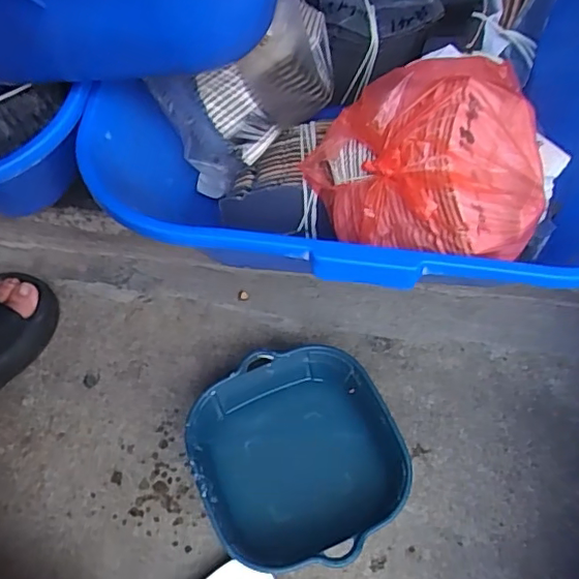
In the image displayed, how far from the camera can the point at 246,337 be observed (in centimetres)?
68.4

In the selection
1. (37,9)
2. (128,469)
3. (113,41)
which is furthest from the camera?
(128,469)

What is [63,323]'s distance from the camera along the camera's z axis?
0.70 m

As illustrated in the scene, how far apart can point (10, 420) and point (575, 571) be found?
0.59m

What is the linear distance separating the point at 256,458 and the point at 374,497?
0.427 ft

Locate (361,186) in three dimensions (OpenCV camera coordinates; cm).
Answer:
(6.1, -8.7, 49.7)

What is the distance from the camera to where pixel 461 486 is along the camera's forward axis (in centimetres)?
59.9

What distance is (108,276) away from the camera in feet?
2.39

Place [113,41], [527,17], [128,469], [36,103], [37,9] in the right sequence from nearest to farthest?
[37,9], [113,41], [36,103], [128,469], [527,17]

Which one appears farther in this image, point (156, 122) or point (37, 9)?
point (156, 122)

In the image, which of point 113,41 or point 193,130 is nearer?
point 113,41

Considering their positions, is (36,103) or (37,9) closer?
(37,9)

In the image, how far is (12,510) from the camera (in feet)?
1.96

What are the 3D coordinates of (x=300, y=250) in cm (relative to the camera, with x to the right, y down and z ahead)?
(0.8, -3.0, 45.3)

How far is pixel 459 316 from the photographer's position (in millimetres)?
691

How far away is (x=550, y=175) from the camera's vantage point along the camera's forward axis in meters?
0.52

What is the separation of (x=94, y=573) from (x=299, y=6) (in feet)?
2.05

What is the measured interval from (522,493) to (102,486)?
42.7 centimetres

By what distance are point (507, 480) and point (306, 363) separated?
9.27 inches

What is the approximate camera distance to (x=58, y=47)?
1.495ft

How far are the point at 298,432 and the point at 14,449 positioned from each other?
30.2 centimetres

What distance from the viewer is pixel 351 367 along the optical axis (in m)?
0.59

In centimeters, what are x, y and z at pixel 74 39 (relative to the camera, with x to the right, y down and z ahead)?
(-16.0, -18.7, 44.1)
